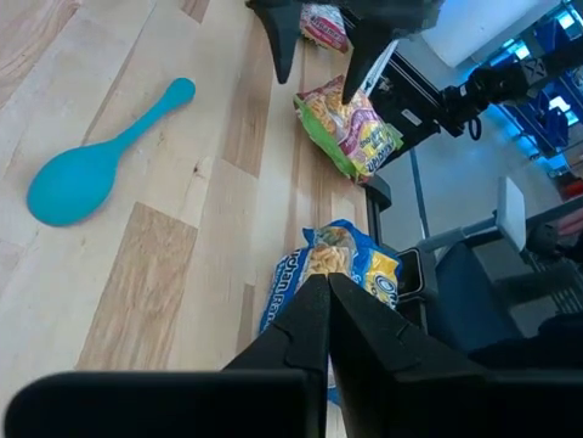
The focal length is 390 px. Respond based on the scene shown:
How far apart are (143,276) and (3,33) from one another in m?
0.180

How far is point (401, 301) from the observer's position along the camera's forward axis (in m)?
0.347

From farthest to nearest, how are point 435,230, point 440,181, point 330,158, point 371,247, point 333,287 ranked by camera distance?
point 440,181, point 435,230, point 330,158, point 371,247, point 333,287

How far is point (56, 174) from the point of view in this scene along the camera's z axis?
22.2 centimetres

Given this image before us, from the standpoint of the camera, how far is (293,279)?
27.5cm

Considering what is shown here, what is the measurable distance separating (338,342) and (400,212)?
2345mm

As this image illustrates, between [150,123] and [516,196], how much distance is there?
1.020m

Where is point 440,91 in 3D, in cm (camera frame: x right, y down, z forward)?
(28.6, -24.4, 75.3)

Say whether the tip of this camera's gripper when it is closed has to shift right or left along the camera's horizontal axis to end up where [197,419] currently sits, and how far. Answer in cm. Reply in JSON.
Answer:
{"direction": "left", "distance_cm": 2.0}

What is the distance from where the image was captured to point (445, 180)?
3.024 m

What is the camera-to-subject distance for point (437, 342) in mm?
67

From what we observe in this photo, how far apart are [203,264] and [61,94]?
0.145m

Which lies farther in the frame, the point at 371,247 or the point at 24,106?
the point at 371,247

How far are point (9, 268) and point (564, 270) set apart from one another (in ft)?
4.517

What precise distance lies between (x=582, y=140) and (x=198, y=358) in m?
5.282

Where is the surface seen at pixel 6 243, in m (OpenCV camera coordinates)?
(-0.145, 0.013, 0.200)

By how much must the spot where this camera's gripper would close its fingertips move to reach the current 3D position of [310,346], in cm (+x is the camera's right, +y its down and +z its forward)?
(-0.8, 0.1, -4.4)

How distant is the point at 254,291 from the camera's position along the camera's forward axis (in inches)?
11.36

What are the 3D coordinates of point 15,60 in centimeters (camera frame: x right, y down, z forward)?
(-17.4, -10.0, 24.8)

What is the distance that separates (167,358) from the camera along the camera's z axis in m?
0.226

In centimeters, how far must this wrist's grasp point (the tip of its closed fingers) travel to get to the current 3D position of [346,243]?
19.3

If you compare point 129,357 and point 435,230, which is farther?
point 435,230

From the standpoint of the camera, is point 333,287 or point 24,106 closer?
point 333,287

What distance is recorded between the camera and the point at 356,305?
83 millimetres

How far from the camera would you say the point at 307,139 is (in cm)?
42.3

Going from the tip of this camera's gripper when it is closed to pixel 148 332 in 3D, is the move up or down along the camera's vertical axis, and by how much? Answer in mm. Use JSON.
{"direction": "down", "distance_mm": 45}

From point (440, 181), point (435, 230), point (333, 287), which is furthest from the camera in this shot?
point (440, 181)
